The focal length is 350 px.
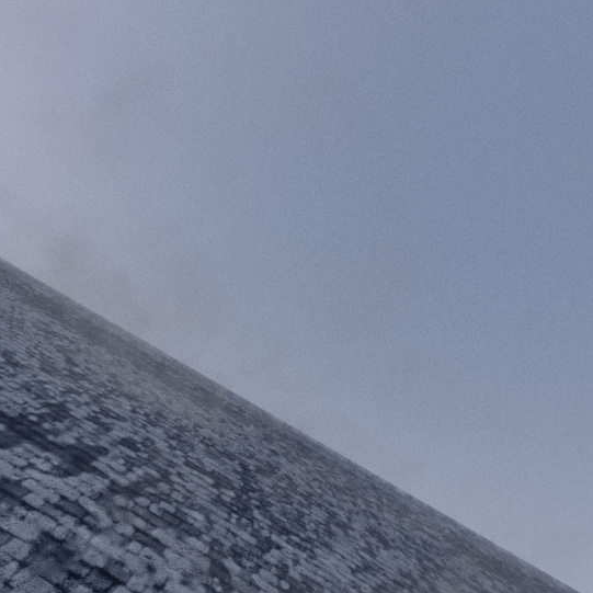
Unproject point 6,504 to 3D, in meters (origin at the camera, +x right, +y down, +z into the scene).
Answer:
(-3.26, 2.35, 3.79)

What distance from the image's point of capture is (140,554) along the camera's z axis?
13.3ft

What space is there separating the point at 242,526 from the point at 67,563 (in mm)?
2540

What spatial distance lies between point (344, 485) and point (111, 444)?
5.65m

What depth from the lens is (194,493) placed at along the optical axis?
18.1ft

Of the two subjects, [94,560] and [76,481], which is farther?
[76,481]

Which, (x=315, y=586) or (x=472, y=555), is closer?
(x=315, y=586)

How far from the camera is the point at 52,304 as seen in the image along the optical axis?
32.4ft

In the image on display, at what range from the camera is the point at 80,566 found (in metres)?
3.59

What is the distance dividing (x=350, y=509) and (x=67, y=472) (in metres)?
5.70

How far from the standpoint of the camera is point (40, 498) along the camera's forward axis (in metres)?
4.08

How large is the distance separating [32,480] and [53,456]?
1.79 feet

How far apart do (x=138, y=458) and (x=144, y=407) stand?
178 centimetres

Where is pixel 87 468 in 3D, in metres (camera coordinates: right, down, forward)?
(-3.01, 2.49, 4.89)

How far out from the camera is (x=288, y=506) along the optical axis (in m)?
6.51

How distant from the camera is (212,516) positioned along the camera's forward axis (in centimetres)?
524

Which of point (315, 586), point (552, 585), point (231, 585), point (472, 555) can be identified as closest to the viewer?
point (231, 585)

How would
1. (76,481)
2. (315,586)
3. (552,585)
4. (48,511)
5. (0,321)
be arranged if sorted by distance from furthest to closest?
(552,585), (0,321), (315,586), (76,481), (48,511)

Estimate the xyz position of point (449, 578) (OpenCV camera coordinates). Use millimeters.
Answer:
(3089, 5723, 7000)

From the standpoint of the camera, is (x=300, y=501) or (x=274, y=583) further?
(x=300, y=501)

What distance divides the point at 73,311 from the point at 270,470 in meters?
7.22

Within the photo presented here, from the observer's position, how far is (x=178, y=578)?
13.2 ft

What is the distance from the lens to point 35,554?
3.48 m
